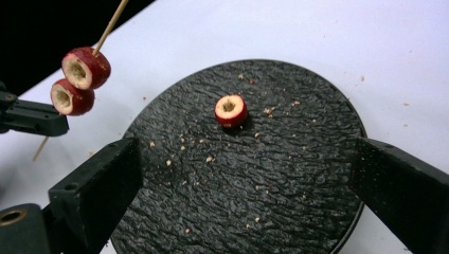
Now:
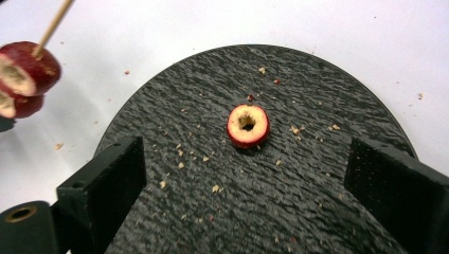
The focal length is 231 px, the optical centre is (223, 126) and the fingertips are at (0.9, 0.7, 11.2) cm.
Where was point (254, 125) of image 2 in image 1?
[234, 107]
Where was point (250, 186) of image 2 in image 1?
[234, 156]
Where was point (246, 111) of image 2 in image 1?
[228, 99]
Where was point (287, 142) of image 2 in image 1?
[262, 120]
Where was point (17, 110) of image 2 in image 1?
[73, 106]
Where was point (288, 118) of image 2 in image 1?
[262, 104]
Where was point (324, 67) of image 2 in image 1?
[285, 66]
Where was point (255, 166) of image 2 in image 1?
[239, 140]
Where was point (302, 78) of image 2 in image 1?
[270, 76]
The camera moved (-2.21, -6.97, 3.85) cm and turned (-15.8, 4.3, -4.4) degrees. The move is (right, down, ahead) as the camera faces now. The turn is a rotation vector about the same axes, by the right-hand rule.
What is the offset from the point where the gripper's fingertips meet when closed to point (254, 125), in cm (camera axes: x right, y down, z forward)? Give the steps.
Same point in image 1: (234, 107)
Lens distortion: small
Corrected for the turn = (234, 107) rotated by (15.8, -4.3, 4.4) degrees = (221, 40)
Parallax in y = 40 - 125 = -85 px
Pixels from centre = 40 - 126 = -86 px
Depth = (focal length × move down - pixels from centre × move ahead) / parallax = (231 × (-6.97) - (-86) × 3.85) / (-85) = (-1610.07 - (-331.1)) / (-85) = -1278.97 / (-85) = 15.0 cm
Right of the camera = (x - centre x) × depth / focal length = (254 - 223) × 15.0 / 231 = 2.0 cm
Down from the camera = (y - centre y) × depth / focal length = (125 - 126) × 15.0 / 231 = -0.1 cm
From the fingertips = (right, down, depth) - fingertips = (2.0, -0.1, 15.0) - (0.9, 0.7, 11.2) = (1.1, -0.8, 3.8) cm
Between the fingers? no
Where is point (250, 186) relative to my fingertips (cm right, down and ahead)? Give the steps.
Same point in image 1: (234, 156)
Lens distortion: small
Corrected for the turn = (234, 156) rotated by (15.8, -4.3, 4.4) degrees = (217, 92)
Parallax in y = 92 - 186 = -94 px
Pixels from centre = 92 - 126 = -34 px
Depth = (focal length × move down - pixels from centre × move ahead) / parallax = (231 × (-6.97) - (-34) × 3.85) / (-94) = (-1610.07 - (-130.9)) / (-94) = -1479.17 / (-94) = 15.7 cm
Right of the camera = (x - centre x) × depth / focal length = (250 - 223) × 15.7 / 231 = 1.8 cm
Down from the camera = (y - centre y) × depth / focal length = (186 - 126) × 15.7 / 231 = 4.1 cm
From the fingertips = (right, down, depth) - fingertips = (1.8, 4.1, 15.7) - (0.9, 0.7, 11.2) = (0.9, 3.4, 4.5) cm
Between the fingers? no
